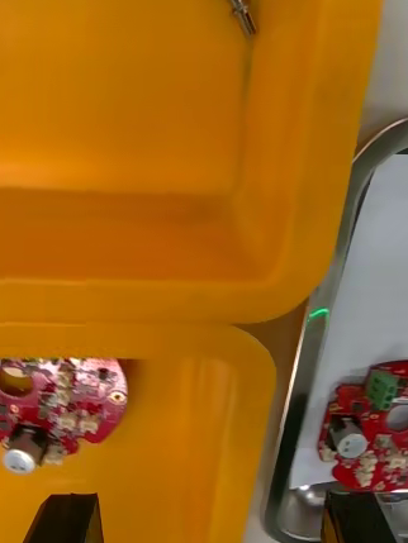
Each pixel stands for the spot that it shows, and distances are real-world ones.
range the spot at pixel column 360, row 225 to the spot at pixel column 338, row 53: 10.9 centimetres
the spot at pixel column 338, row 53 vs the spot at pixel column 327, row 296 nearer: the spot at pixel column 338, row 53
shallower of the spot at pixel column 121, row 20 and the spot at pixel column 360, row 225: the spot at pixel column 121, row 20
camera depth of the spot at pixel column 345, row 191: 14.4 centimetres
